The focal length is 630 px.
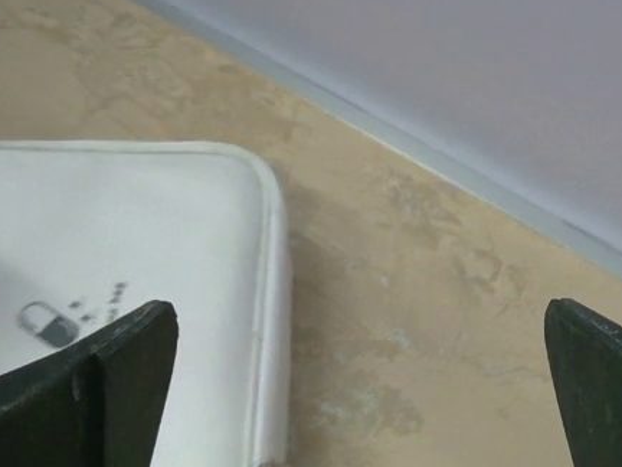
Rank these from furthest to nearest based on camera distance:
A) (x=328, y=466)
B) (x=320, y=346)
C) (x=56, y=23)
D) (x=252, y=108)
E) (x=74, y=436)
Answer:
(x=56, y=23) → (x=252, y=108) → (x=320, y=346) → (x=328, y=466) → (x=74, y=436)

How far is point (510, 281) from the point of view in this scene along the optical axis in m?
0.458

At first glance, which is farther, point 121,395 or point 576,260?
point 576,260

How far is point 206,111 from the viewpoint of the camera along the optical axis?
560 millimetres

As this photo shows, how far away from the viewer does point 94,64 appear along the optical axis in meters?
0.594

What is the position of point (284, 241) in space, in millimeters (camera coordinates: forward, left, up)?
(394, 16, -5)

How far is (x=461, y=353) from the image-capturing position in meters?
0.429

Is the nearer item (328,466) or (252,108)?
(328,466)

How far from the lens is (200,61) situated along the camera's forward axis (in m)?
0.594

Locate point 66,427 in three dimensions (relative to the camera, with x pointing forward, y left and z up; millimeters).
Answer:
(98, 37, -30)

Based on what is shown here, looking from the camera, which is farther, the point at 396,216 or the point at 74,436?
the point at 396,216

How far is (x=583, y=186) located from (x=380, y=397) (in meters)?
0.220

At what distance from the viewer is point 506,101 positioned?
0.453 m

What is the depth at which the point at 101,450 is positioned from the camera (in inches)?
4.30

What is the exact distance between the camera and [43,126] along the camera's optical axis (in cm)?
55.4

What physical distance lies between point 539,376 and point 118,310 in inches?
10.89

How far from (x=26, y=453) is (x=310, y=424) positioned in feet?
1.103

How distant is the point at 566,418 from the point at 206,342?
9.45 inches

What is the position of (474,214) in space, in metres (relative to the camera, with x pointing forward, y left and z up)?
(0.493, -0.132, 0.016)

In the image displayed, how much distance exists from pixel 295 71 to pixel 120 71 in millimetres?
159

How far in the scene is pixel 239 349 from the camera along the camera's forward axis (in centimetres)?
34.1

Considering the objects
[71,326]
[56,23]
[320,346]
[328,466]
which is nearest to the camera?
[71,326]

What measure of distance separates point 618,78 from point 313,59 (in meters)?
0.274
